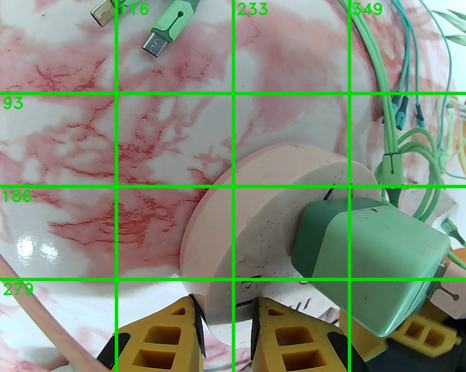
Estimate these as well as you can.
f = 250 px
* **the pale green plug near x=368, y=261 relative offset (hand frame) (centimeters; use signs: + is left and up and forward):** [-4, 4, -2]
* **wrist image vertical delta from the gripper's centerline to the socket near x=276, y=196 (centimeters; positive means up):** 5
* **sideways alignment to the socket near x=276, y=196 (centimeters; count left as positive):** -2
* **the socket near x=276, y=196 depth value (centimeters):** 7
